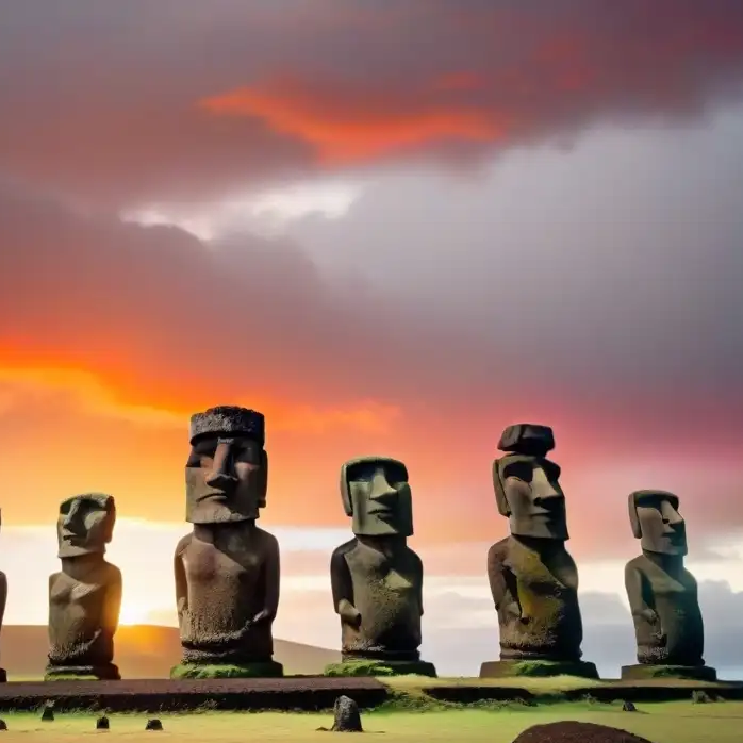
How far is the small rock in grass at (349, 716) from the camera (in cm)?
951.6
